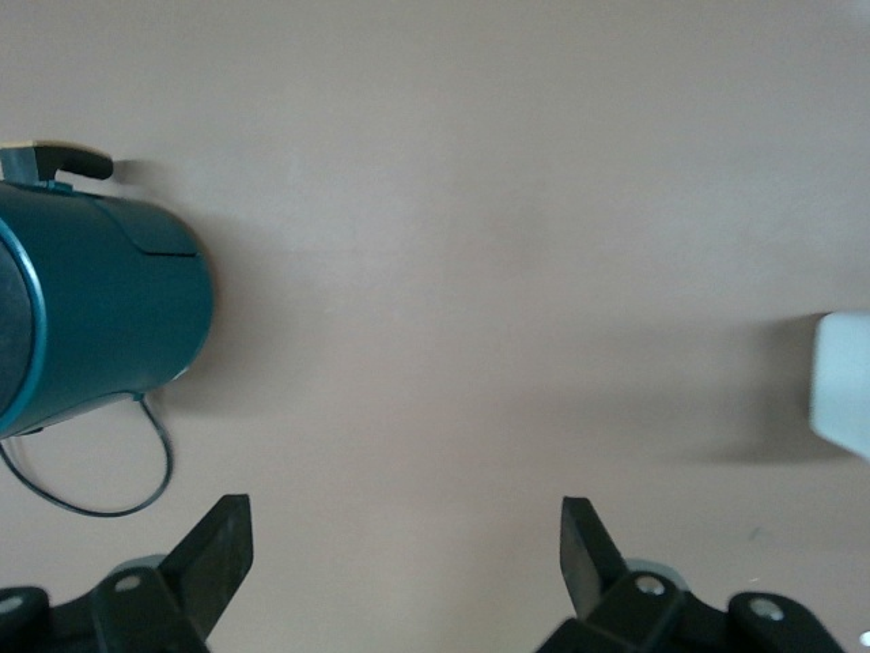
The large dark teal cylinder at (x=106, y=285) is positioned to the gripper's left.
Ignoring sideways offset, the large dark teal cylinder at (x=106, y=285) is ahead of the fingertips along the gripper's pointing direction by 0.293 meters.
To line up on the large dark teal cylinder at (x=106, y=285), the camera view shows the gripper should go up.
